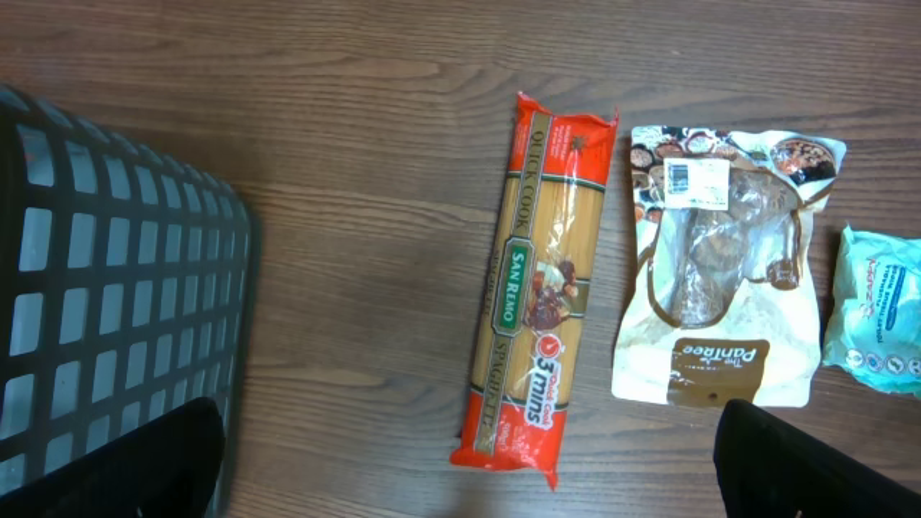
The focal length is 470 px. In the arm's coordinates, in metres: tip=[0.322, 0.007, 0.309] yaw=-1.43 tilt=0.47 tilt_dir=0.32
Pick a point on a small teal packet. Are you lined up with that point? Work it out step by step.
Small teal packet: pixel (874, 324)
Where the gripper would land: (493, 303)
Gap right in the image ~ 0.293 m
Gap up in the image ~ -0.011 m
Image right, in the arm's axes = (cos(yaw), sin(yaw)) = (cos(-1.43), sin(-1.43)) = (0.140, -0.990)
Image up, in the arm's axes = (-sin(yaw), cos(yaw)) = (0.990, 0.140)
Move = gap right * image right + gap up * image up = 0.293 * (0.140, -0.990) + (-0.011) * (0.990, 0.140) = (0.030, -0.292) m
New position = tip + move = (0.322, 0.007) + (0.030, -0.292) = (0.352, -0.285) m
Distance to move = sqrt(0.030**2 + (-0.292)**2) = 0.294 m
Lined up (within 0.02 m)? 0.294 >= 0.02, so no
